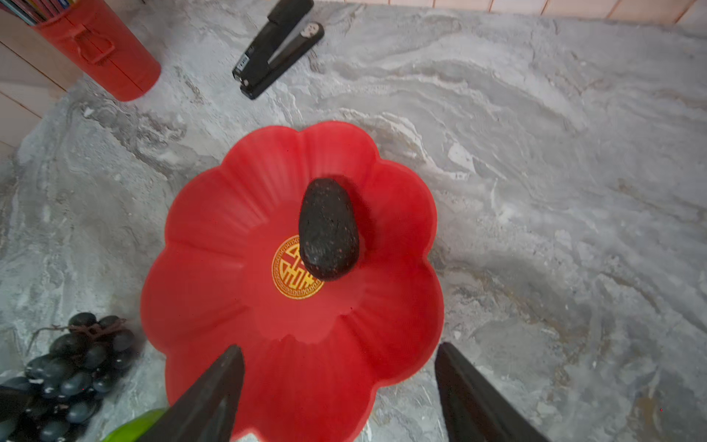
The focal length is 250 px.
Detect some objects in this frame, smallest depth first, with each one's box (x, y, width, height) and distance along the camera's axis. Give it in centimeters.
1. black grape bunch: [0, 312, 138, 130], 20.3 cm
2. red flower-shaped plate: [141, 122, 303, 320], 25.5 cm
3. red pencil cup: [33, 0, 128, 101], 32.9 cm
4. black stapler: [232, 0, 92, 100], 33.4 cm

